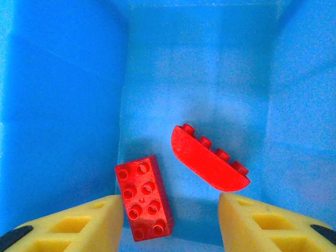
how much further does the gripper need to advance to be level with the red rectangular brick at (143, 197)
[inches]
Around 2.1 inches forward.

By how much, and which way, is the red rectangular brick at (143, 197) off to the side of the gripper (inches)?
Approximately 0.8 inches to the left.

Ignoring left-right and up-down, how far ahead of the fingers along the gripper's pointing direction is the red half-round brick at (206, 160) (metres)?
Roughly 0.048 metres.

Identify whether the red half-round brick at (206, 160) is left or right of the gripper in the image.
The answer is right.

